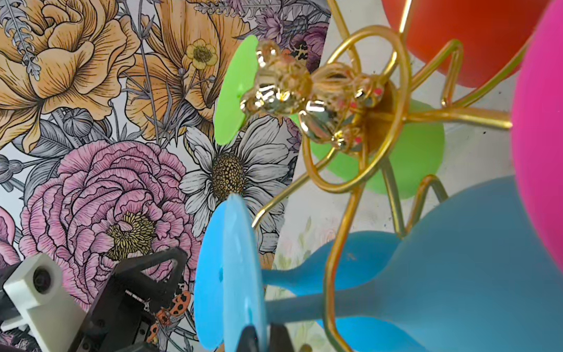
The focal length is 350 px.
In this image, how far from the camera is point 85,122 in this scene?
0.634m

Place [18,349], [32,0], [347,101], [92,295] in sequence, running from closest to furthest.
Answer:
[347,101]
[18,349]
[32,0]
[92,295]

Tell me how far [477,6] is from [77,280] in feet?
2.424

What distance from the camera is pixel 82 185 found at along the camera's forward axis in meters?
0.648

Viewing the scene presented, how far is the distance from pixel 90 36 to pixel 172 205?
0.342 meters

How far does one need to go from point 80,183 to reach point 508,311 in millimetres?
694

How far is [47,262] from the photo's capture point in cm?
29.4

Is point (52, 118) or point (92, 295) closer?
point (52, 118)

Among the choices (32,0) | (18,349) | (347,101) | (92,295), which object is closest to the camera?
(347,101)

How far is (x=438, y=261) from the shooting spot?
0.417 ft

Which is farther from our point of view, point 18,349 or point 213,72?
point 213,72

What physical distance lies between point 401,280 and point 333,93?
0.068 m

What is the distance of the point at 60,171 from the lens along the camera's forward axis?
2.062ft

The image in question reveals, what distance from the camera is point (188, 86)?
0.708 meters

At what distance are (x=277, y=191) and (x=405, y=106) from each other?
707 mm

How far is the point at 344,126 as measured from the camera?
0.457 ft

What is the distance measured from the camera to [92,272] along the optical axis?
0.679m

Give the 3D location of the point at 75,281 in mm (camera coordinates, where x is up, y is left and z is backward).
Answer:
(-185, 393, -667)

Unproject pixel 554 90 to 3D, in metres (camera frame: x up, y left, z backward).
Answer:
(0.015, -0.049, -0.065)

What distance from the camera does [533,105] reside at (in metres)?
0.068

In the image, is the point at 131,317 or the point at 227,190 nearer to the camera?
the point at 131,317

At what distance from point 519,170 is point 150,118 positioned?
2.271 feet

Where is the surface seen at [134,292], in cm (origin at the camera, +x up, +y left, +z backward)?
(-10.9, 15.1, -36.2)
